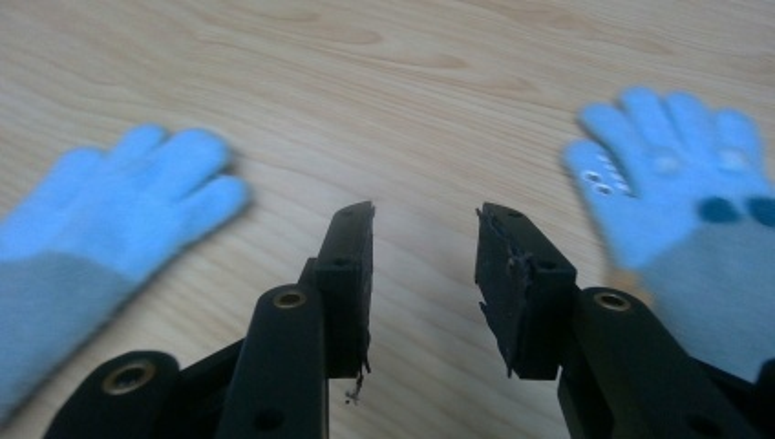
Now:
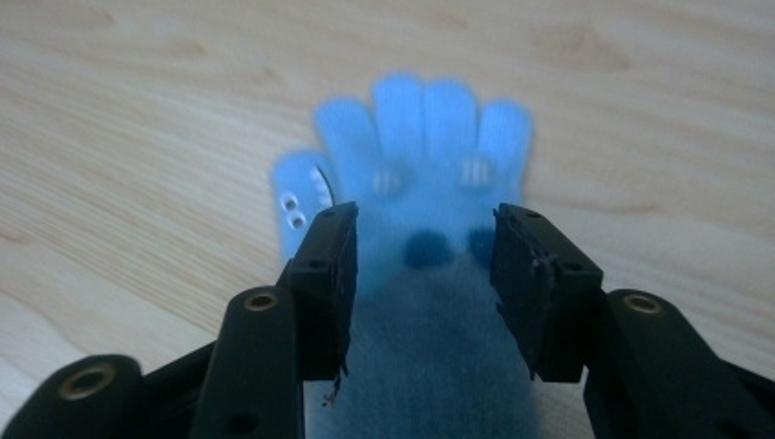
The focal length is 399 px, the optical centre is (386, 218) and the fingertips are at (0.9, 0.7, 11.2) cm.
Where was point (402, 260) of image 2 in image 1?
[699, 218]
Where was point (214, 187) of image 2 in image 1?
[512, 165]
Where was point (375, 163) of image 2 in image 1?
[650, 150]
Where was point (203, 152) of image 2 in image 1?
[493, 139]
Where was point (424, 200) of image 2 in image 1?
[698, 177]
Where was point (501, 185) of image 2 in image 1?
[753, 171]
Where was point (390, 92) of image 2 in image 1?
[637, 99]
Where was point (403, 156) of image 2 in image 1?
[668, 145]
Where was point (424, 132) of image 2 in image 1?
[678, 129]
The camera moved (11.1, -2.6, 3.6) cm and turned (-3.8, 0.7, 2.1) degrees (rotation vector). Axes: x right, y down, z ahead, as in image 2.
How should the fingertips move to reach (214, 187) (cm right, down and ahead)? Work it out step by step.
Match in image 1: (512, 165)
Lens distortion: small
Without the rotation = (512, 165) rotated by (3.8, -0.7, -2.1) degrees = (506, 133)
Shift in x = 506 - 214 = 292 px
Pixels from centre = 506 - 386 = 120 px
Depth = (focal length × move right - pixels from centre × move ahead) / shift = (399 × 11.1 - 120 × 3.6) / 292 = (4428.9 - 432) / 292 = 3996.9 / 292 = 13.7 cm
Right of the camera = (x - centre x) × depth / focal length = (214 - 386) × 13.7 / 399 = -5.9 cm
Down from the camera = (y - centre y) × depth / focal length = (187 - 218) × 13.7 / 399 = -1.1 cm
From the fingertips = (right, down, depth) - fingertips = (-5.9, -1.1, 13.7) - (0.9, 0.7, 11.2) = (-6.8, -1.8, 2.5) cm
Between the fingers? no
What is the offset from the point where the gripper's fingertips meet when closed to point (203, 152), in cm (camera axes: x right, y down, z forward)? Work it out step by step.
Match in image 1: (493, 139)
Lens distortion: small
Without the rotation = (493, 139) rotated by (3.8, -0.7, -2.1) degrees = (486, 108)
Shift in x = 486 - 203 = 283 px
Pixels from centre = 486 - 386 = 100 px
Depth = (focal length × move right - pixels from centre × move ahead) / shift = (399 × 11.1 - 100 × 3.6) / 283 = (4428.9 - 360) / 283 = 4068.9 / 283 = 14.4 cm
Right of the camera = (x - centre x) × depth / focal length = (203 - 386) × 14.4 / 399 = -6.6 cm
Down from the camera = (y - centre y) × depth / focal length = (152 - 218) × 14.4 / 399 = -2.4 cm
From the fingertips = (right, down, depth) - fingertips = (-6.6, -2.4, 14.4) - (0.9, 0.7, 11.2) = (-7.5, -3.1, 3.2) cm
Between the fingers? no
